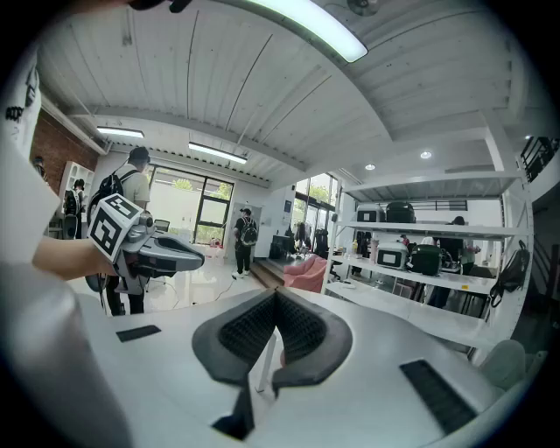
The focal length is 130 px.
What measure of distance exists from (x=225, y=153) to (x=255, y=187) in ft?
6.982

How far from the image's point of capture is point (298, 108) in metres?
1.502

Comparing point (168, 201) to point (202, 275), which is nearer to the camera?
point (202, 275)

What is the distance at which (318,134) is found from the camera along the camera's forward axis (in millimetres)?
1957

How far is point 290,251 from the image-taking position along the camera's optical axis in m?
4.920

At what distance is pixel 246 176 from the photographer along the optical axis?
408.3 centimetres

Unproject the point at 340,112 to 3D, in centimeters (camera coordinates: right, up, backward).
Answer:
(84.4, 147.1, -140.5)

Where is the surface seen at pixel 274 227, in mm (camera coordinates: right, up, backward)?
(-160, -235, -4707)

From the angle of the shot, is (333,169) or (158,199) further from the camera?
(158,199)

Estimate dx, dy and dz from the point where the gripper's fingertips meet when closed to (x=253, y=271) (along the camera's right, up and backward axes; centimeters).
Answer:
(-63.1, -123.2, -305.4)

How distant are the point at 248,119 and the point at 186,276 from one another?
3.094 metres

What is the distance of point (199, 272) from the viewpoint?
253.5 cm

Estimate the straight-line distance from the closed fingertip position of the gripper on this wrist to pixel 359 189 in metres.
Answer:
1.625

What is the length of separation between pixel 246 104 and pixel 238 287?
10.085 feet

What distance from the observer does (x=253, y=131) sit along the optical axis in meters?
2.096

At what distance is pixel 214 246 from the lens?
3.586 meters

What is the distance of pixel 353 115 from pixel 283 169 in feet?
7.548

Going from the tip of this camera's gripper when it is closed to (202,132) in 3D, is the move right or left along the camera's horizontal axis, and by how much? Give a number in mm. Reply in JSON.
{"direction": "left", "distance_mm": 1306}

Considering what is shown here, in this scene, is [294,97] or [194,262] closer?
[194,262]

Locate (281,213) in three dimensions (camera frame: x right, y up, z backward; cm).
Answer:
(9.4, 27.7, -489.1)

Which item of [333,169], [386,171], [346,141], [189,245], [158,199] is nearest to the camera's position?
[189,245]

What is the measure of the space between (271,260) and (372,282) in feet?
9.399

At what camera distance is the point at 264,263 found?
11.859 ft

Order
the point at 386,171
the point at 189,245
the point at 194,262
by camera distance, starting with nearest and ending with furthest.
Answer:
the point at 194,262, the point at 189,245, the point at 386,171

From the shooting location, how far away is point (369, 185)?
4.156 ft

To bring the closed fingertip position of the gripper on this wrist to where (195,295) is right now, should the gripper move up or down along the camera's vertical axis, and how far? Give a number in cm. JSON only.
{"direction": "down", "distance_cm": 113.3}

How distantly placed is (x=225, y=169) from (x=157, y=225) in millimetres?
2419
